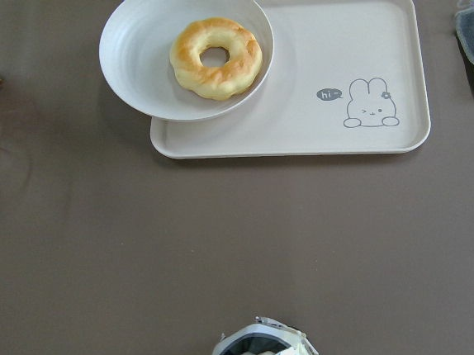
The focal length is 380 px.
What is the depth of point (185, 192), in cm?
41.8
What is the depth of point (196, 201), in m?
0.414
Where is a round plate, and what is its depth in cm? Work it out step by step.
Pixel: (132, 75)
Endpoints: (100, 60), (271, 60)
Size in pixels = 271 - 100 = 171 px
True size ≈ 19.2 cm
Depth = focal length · true size / size in pixels = 380 · 19.2 / 171 = 42.7 cm
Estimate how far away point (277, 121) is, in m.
0.433
